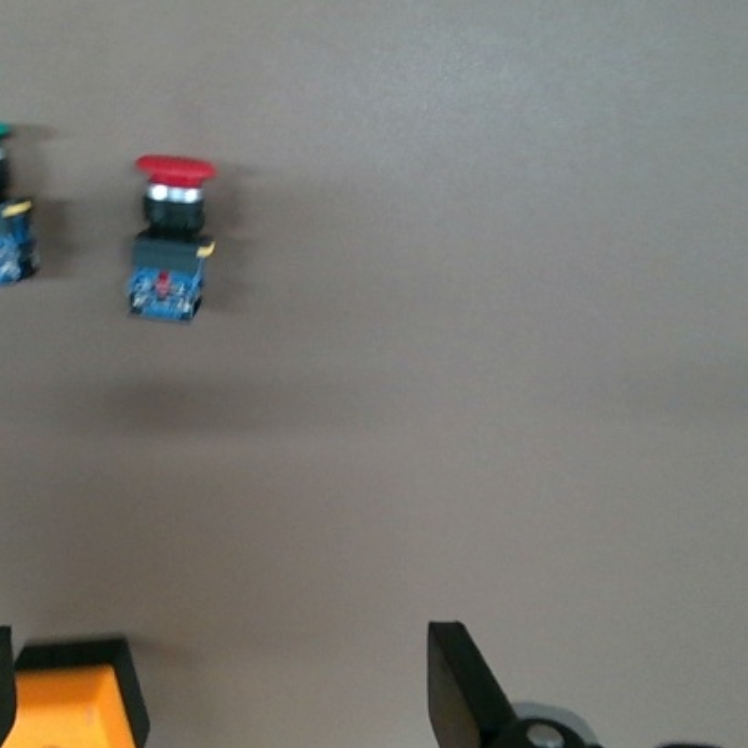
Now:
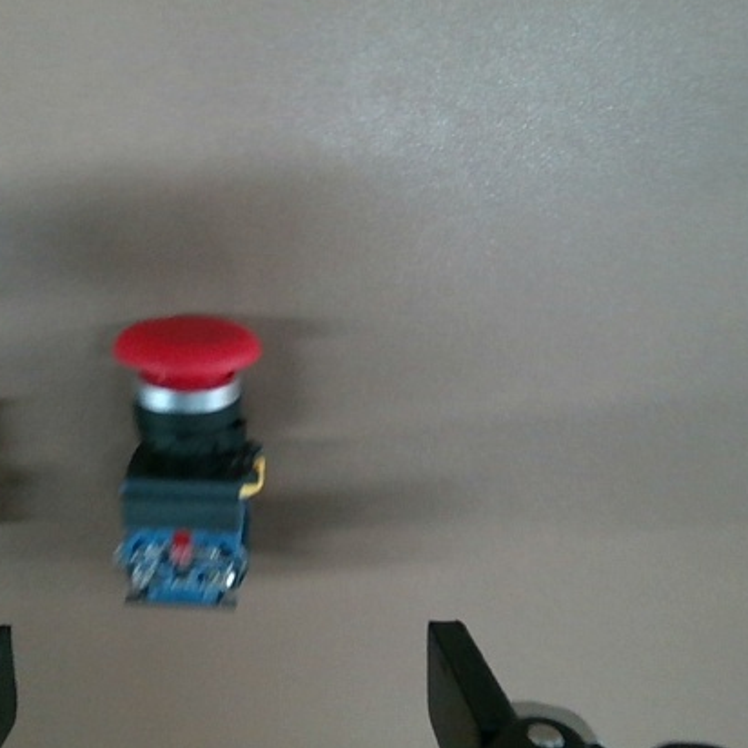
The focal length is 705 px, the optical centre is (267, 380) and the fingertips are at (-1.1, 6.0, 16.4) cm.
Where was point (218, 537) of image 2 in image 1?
[183, 278]
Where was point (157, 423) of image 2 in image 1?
[155, 206]
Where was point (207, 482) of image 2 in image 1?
[180, 243]
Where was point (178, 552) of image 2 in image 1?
[160, 285]
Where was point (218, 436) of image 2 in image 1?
[188, 218]
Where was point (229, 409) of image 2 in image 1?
[196, 203]
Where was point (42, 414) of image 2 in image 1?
[90, 210]
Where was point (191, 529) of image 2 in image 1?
[169, 271]
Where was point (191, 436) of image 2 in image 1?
[173, 215]
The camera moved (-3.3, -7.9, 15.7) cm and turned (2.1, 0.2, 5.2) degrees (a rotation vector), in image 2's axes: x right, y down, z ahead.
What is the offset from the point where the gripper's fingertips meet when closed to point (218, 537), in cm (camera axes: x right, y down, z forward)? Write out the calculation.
Same point in image 1: (183, 278)
Lens distortion: small
Without the rotation = (183, 278) rotated by (-2.1, -0.2, -5.2) degrees = (173, 312)
Disparity in y = 312 − 537 = -225 px
Pixels from centre = 312 − 380 = -68 px
Depth = (focal length × move down − pixels from centre × move ahead) / disparity = (705 × (-7.9) − (-68) × 15.7) / (-225) = (-5569.5 − (-1067.6)) / (-225) = -4501.9 / (-225) = 20.0 cm
Right of the camera = (x − centre x) × depth / focal length = (218 − 267) × 20.0 / 705 = -1.4 cm
Down from the camera = (y − centre y) × depth / focal length = (537 − 380) × 20.0 / 705 = 4.5 cm
Offset = (right, down, depth) − fingertips = (-1.4, 4.5, 20.0) − (-1.1, 6.0, 16.4) = (-0.3, -1.5, 3.6) cm
If I closed now, would that point be between the fingertips? no
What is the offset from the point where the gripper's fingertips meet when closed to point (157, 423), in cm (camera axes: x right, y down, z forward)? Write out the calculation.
Same point in image 1: (155, 206)
Lens distortion: small
Without the rotation = (155, 206) rotated by (-2.1, -0.2, -5.2) degrees = (139, 244)
Disparity in y = 244 − 423 = -179 px
Pixels from centre = 244 − 380 = -136 px
Depth = (focal length × move down − pixels from centre × move ahead) / disparity = (705 × (-7.9) − (-136) × 15.7) / (-179) = (-5569.5 − (-2135.2)) / (-179) = -3434.3 / (-179) = 19.2 cm
Right of the camera = (x − centre x) × depth / focal length = (157 − 267) × 19.2 / 705 = -3.0 cm
Down from the camera = (y − centre y) × depth / focal length = (423 − 380) × 19.2 / 705 = 1.2 cm
Offset = (right, down, depth) − fingertips = (-3.0, 1.2, 19.2) − (-1.1, 6.0, 16.4) = (-1.9, -4.8, 2.8) cm
If I closed now, would that point be between the fingertips? no
